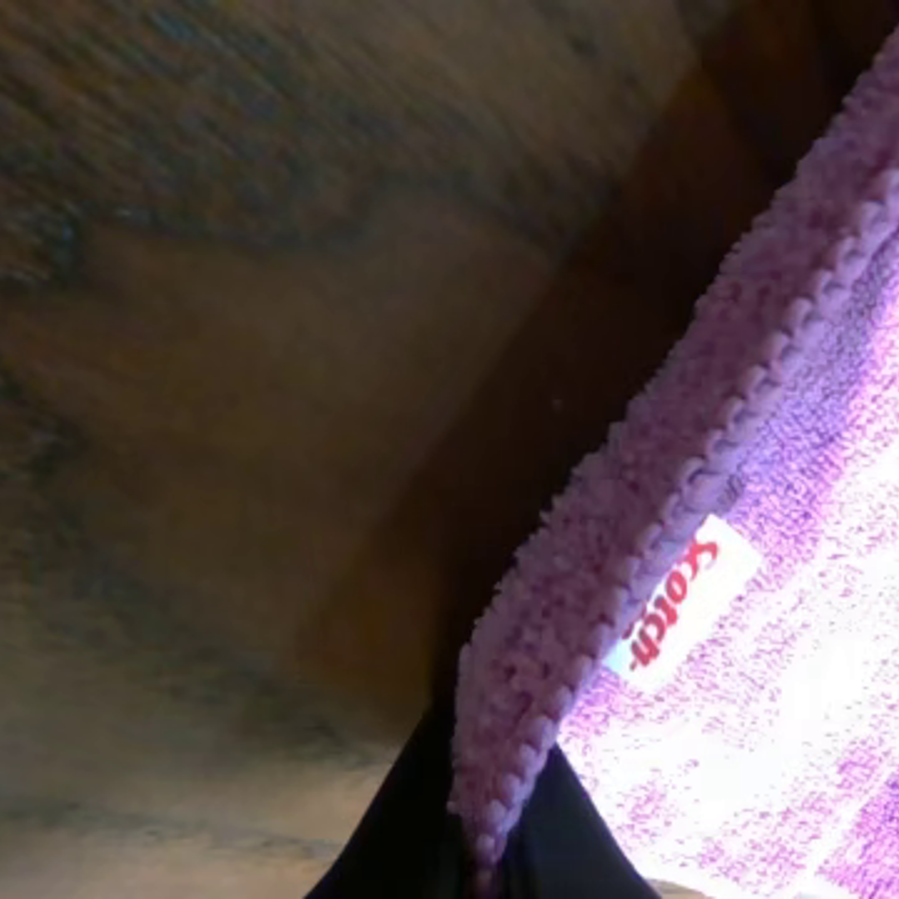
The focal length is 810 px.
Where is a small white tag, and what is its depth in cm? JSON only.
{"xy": [720, 560], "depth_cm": 10.2}
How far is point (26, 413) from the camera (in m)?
0.055
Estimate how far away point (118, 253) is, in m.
0.052
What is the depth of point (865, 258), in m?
0.073
